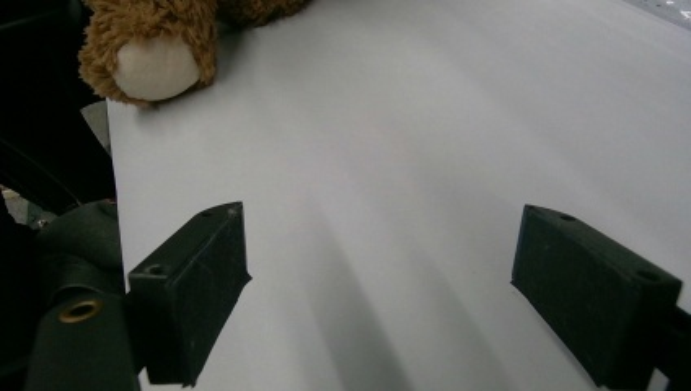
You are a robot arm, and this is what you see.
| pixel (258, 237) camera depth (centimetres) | 16 |
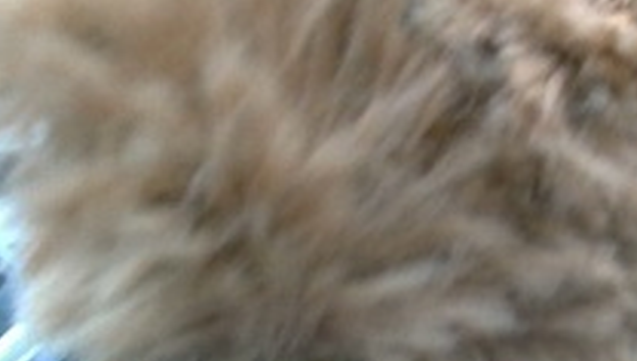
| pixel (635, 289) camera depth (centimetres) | 6 |
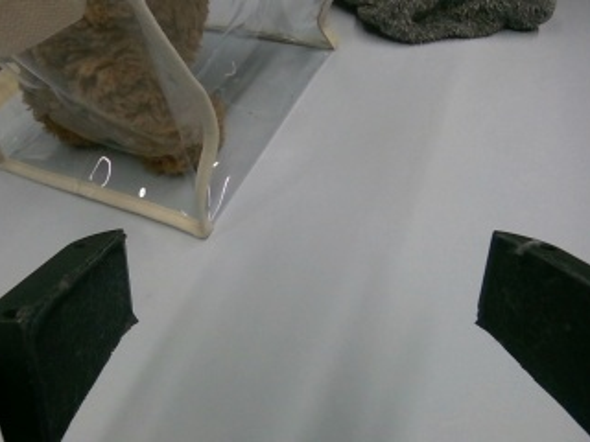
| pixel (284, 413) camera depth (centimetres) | 20 |
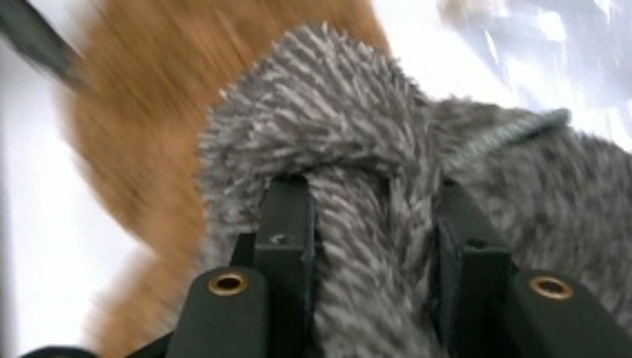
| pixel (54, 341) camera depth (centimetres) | 23 |
